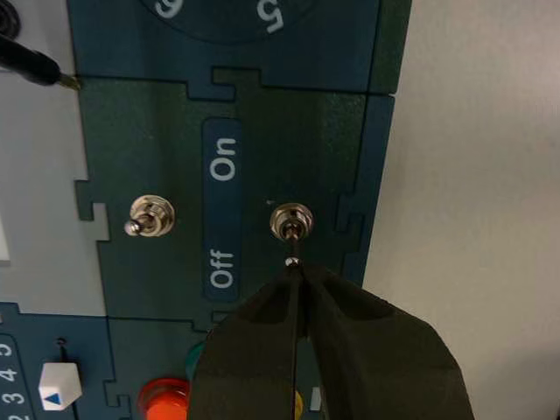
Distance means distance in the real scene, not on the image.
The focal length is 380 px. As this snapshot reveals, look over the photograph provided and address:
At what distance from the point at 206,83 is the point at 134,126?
30mm

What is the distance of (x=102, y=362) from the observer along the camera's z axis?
17.3cm

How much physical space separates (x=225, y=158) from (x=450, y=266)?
192 millimetres

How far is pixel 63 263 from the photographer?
6.03 inches

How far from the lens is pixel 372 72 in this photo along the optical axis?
5.09 inches

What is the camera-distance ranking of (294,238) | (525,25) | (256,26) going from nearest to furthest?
(256,26) < (294,238) < (525,25)

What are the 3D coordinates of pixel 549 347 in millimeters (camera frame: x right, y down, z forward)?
(209, 107, 292)

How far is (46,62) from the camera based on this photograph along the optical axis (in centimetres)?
10.5

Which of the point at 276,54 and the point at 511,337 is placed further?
the point at 511,337

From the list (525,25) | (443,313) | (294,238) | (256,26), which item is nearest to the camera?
(256,26)

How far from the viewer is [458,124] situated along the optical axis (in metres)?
0.224

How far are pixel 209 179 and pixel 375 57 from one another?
72 mm

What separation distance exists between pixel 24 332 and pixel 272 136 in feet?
0.461

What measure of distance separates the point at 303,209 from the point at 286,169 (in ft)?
0.055

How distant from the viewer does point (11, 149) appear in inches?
5.31

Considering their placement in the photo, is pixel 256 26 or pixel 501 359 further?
pixel 501 359

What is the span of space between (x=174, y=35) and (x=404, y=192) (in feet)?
0.549

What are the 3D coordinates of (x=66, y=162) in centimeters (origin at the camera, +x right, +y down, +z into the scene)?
(-7.8, -1.8, 13.7)

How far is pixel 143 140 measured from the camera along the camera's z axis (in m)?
0.135

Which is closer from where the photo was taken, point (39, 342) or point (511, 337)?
point (39, 342)

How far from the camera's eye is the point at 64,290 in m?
0.158

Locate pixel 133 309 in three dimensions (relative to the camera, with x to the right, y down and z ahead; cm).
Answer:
(-6.3, 4.3, 16.2)

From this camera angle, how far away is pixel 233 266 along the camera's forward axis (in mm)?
155
